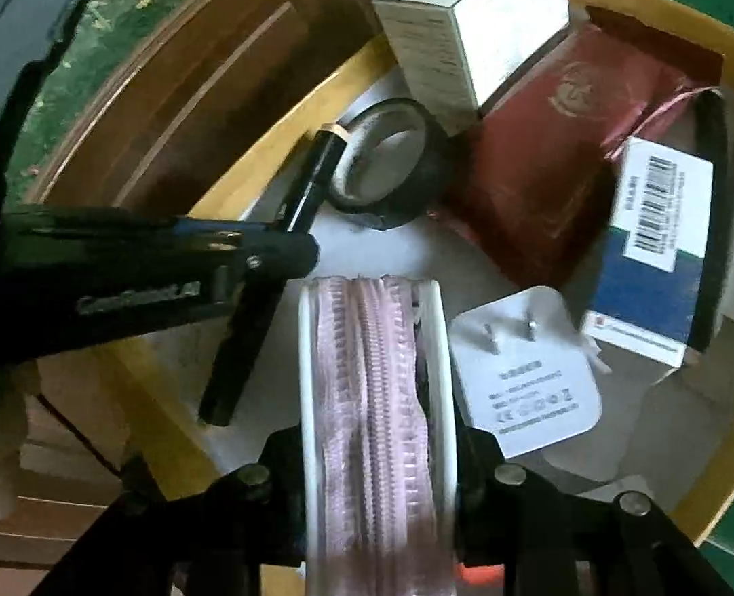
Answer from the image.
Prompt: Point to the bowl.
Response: This image doesn't seem to have a bowl in it.

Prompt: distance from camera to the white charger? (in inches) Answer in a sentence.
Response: The white charger is at a depth of 4.7in.

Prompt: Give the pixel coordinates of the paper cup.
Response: The camera can't see the paper cup from here.

